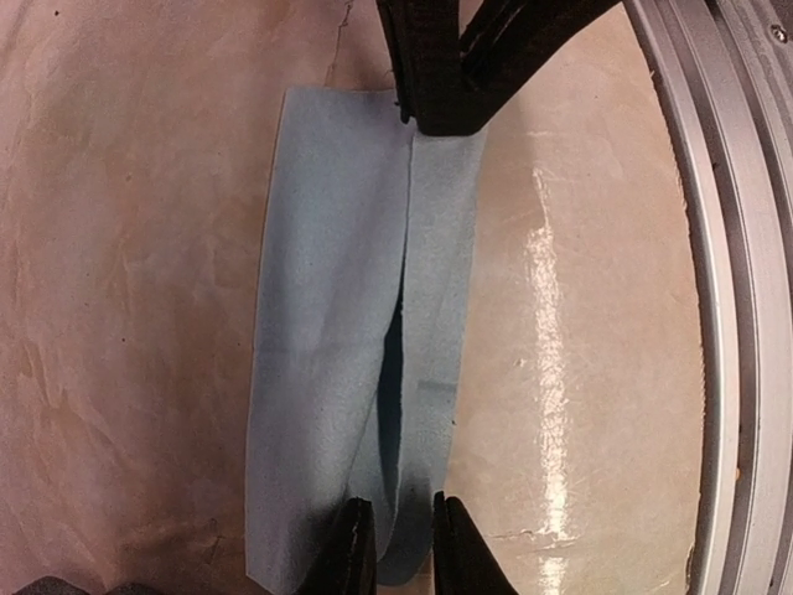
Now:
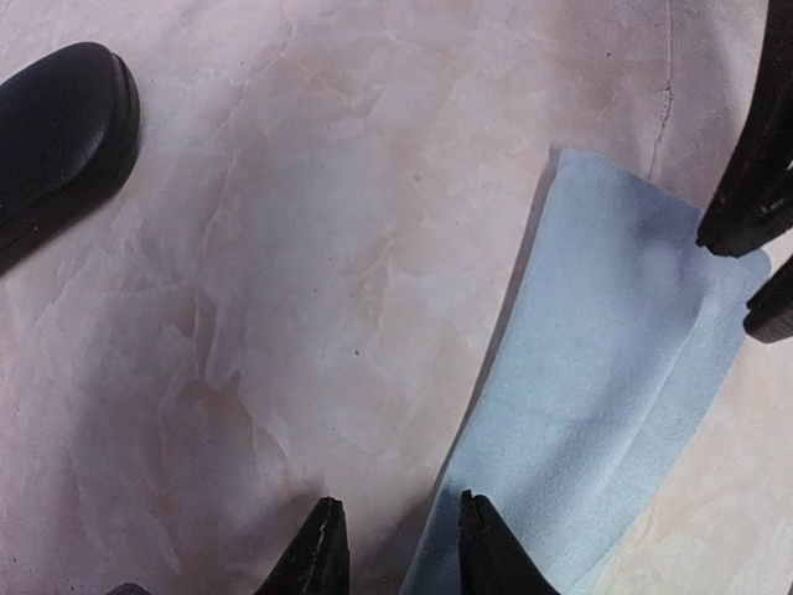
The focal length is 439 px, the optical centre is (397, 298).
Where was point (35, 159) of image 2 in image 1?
out of view
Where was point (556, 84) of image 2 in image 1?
[231, 28]
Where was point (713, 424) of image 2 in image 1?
[485, 282]
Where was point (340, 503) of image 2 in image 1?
on the gripper
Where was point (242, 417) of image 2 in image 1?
[77, 421]
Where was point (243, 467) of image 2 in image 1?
[92, 460]
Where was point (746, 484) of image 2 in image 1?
[567, 333]
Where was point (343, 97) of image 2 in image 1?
[71, 138]
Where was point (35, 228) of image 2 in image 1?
out of view
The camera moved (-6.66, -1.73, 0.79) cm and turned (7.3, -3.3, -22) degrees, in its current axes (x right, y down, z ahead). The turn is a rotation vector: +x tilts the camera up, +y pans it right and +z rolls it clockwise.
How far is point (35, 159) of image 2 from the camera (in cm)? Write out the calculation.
In image 1: out of view, so can't triangulate
Estimated depth: about 9.4 cm
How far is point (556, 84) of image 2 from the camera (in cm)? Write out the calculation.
In image 1: (231, 28)
Lens distortion: too large to triangulate
Estimated depth: about 12.8 cm
